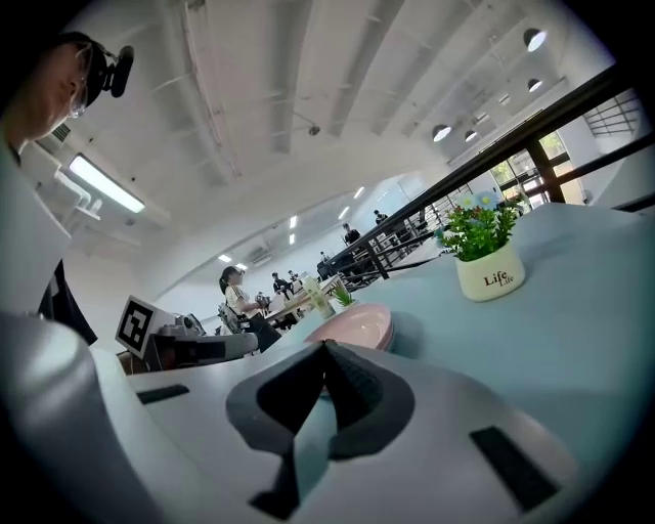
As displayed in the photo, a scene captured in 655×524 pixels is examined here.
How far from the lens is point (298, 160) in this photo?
3057mm

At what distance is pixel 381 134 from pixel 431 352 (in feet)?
18.20

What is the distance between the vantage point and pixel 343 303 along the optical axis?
50.3 cm

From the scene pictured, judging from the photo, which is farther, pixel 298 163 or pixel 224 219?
pixel 298 163

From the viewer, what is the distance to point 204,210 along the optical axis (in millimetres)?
2397

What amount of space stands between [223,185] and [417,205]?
3.35m

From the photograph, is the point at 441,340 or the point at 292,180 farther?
the point at 292,180

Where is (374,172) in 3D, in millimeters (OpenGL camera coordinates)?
(1225, 2350, -3531)

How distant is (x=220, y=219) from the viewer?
8.073ft

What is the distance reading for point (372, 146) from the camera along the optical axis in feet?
11.97

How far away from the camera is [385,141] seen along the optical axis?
3.81 m

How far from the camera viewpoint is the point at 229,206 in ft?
8.32

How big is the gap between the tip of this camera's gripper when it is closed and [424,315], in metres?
0.28

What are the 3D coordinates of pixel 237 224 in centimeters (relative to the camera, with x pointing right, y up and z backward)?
(-161.0, 71.1, -253.5)

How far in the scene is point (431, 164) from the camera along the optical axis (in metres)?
4.18

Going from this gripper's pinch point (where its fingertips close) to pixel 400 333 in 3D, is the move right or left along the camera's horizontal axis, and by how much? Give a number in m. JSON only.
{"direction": "right", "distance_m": 0.157}

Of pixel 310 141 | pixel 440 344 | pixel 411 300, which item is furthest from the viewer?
pixel 310 141

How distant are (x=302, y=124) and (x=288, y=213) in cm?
181.8

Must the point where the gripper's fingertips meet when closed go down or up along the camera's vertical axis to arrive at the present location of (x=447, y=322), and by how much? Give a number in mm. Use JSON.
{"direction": "down", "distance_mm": 50}

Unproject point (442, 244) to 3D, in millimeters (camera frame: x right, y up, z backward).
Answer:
(231, 39, -263)

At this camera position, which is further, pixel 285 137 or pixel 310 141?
pixel 310 141

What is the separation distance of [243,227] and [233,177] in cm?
107.1

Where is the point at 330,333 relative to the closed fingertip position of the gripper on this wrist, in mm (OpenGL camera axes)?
(17, -143, -306)

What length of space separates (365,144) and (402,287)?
4700 millimetres

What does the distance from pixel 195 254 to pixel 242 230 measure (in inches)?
37.58

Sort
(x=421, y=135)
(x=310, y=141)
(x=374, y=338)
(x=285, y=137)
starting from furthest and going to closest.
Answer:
(x=421, y=135) → (x=310, y=141) → (x=285, y=137) → (x=374, y=338)

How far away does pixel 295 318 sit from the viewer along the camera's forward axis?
2799 mm
